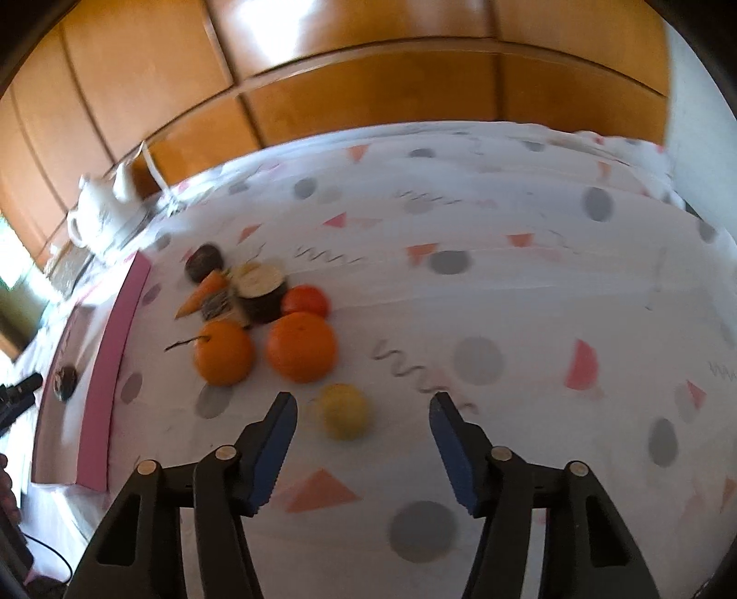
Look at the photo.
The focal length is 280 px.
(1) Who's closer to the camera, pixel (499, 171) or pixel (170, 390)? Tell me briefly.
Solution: Comparing how far pixel (499, 171) and pixel (170, 390) are from the camera, the nearer is pixel (170, 390).
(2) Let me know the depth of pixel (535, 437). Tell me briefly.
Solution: Pixel (535, 437) lies at roughly 11.4 cm from the camera.
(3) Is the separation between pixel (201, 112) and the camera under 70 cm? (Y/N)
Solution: Y.
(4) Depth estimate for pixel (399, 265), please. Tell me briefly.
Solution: The camera sees pixel (399, 265) at a depth of 20.6 cm.
